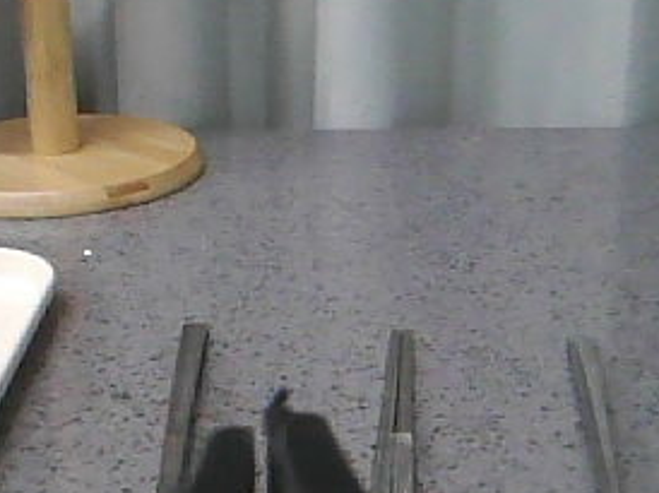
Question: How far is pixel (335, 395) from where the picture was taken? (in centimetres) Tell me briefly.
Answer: In camera coordinates, pixel (335, 395) has a depth of 37.9 cm.

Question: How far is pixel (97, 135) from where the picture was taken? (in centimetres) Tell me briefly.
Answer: In camera coordinates, pixel (97, 135) has a depth of 61.8 cm.

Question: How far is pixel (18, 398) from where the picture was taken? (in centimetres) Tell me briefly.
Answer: In camera coordinates, pixel (18, 398) has a depth of 37.6 cm.

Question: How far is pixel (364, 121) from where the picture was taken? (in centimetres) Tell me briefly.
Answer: In camera coordinates, pixel (364, 121) has a depth of 67.7 cm.

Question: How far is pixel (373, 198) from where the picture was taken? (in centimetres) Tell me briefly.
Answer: In camera coordinates, pixel (373, 198) has a depth of 56.2 cm.

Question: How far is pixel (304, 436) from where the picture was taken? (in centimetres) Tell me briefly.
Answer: In camera coordinates, pixel (304, 436) has a depth of 10.9 cm.

